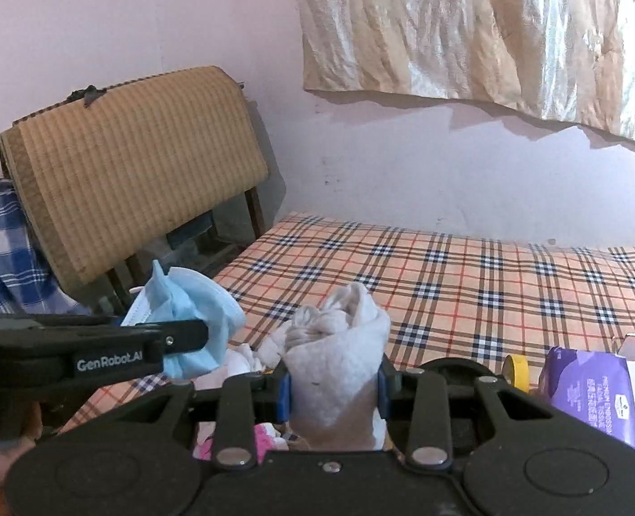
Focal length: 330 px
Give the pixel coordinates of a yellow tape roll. (518, 370)
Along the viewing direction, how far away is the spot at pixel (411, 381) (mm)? 94 mm.
